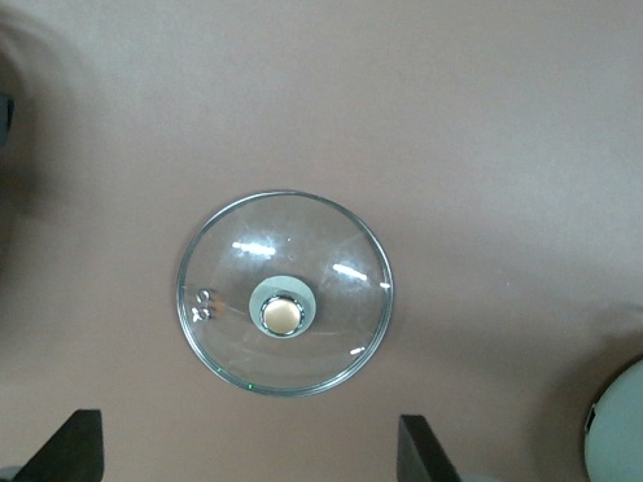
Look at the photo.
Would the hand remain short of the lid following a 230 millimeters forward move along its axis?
yes
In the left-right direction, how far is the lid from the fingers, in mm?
right: 13 millimeters
